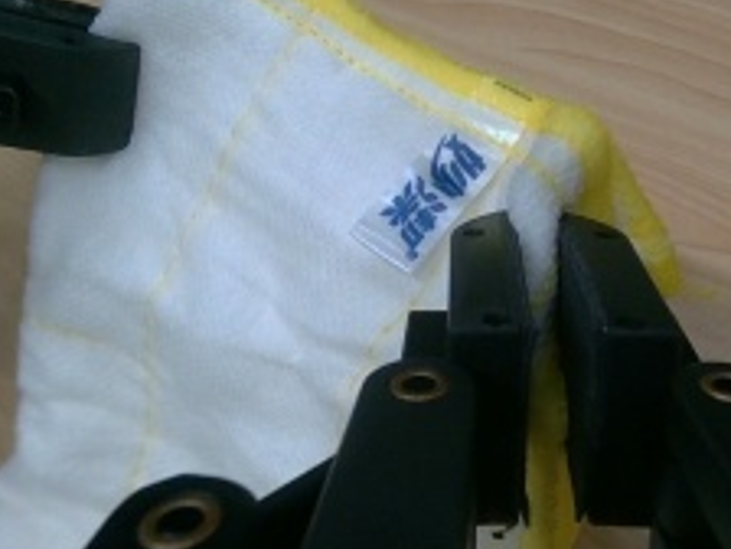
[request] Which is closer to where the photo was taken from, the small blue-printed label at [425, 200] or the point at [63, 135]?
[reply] The small blue-printed label at [425, 200].
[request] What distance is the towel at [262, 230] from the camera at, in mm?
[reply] Roughly 117 millimeters.
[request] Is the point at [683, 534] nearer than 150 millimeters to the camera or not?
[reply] Yes.
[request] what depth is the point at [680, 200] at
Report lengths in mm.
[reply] Roughly 202 millimeters.
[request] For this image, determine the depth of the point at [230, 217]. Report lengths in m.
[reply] Roughly 0.12 meters.
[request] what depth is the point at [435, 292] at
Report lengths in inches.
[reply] Roughly 4 inches.
